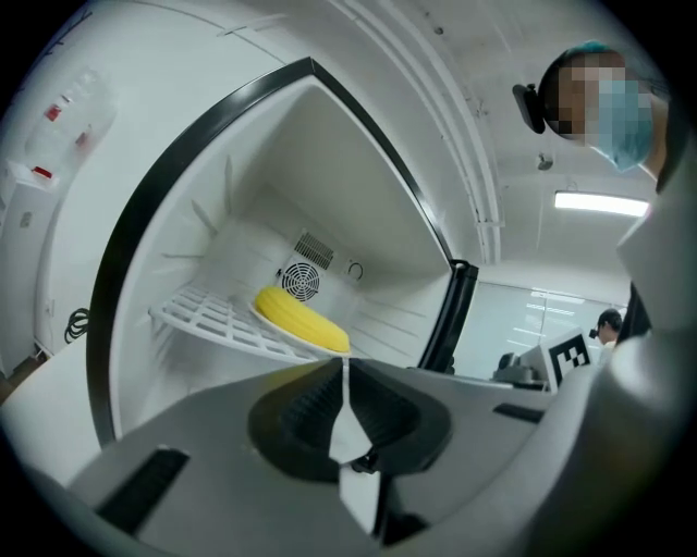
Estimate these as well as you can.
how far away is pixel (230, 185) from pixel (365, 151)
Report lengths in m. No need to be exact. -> 0.14
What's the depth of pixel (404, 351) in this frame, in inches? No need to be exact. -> 12
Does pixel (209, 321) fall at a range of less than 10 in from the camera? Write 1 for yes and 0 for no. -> 1
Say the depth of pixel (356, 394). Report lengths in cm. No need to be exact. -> 10
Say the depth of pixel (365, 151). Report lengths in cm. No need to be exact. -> 15
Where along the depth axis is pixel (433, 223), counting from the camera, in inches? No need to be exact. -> 9
